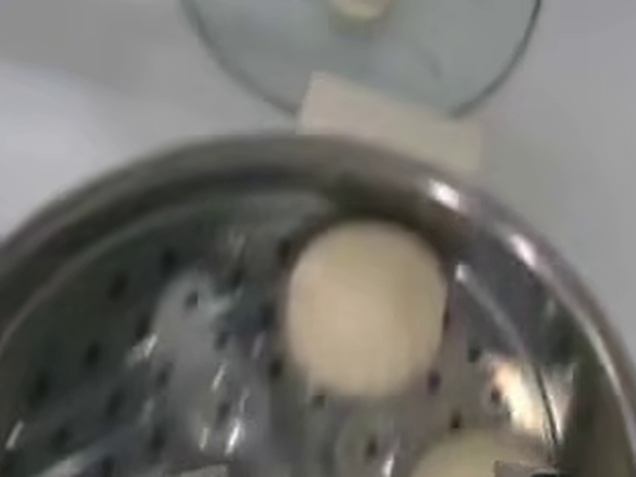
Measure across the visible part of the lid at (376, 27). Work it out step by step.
True span ~ 25.3 cm
Opposite edges: (194, 27), (531, 27)
Span in pixels = 531 - 194 = 337 px
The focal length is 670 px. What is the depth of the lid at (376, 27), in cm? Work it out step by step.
Depth = focal length * true span / span in pixels = 670 * 25.3 / 337 = 50.3 cm
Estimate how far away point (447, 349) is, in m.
0.323
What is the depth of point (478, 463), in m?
0.301
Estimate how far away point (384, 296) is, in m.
0.293
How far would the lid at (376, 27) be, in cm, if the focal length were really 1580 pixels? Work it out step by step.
Depth = focal length * true span / span in pixels = 1580 * 25.3 / 337 = 118.6 cm
